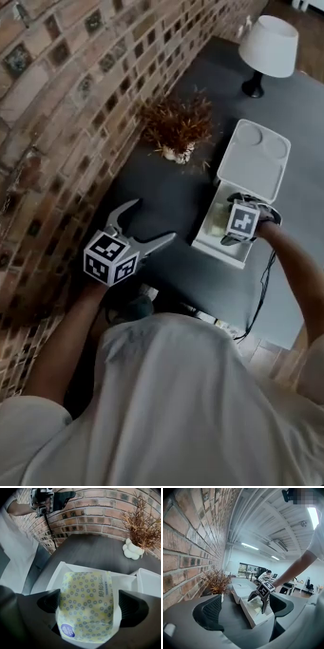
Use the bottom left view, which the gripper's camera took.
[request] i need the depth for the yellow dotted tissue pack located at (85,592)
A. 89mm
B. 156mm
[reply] A. 89mm
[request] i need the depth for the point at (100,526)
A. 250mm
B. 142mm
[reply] A. 250mm
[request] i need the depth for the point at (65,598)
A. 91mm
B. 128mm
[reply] A. 91mm
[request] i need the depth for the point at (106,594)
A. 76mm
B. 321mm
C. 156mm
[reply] A. 76mm
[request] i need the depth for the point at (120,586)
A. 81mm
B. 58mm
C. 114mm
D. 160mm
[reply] C. 114mm
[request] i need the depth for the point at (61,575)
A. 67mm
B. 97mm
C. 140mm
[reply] C. 140mm
